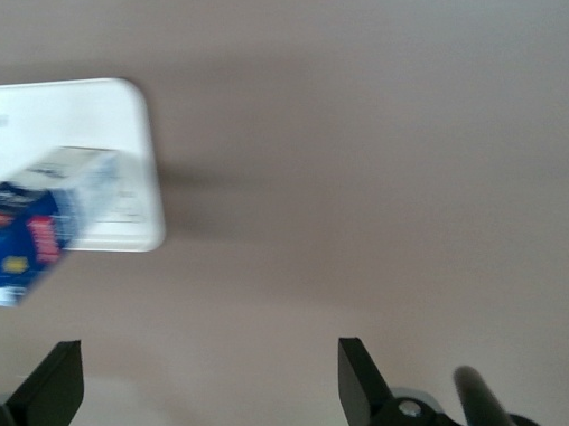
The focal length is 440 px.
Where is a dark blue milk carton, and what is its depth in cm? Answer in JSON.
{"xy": [1, 239], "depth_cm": 33.6}
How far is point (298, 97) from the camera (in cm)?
45.7
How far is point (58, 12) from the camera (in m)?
0.474
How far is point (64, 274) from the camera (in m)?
0.617
